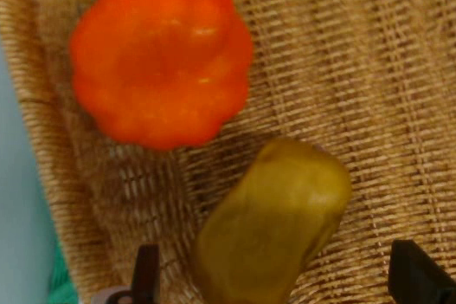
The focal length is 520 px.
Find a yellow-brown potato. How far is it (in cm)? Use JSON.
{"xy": [270, 228], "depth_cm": 23.4}
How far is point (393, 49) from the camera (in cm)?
25.8
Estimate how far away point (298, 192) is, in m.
0.232
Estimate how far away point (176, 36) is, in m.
0.215
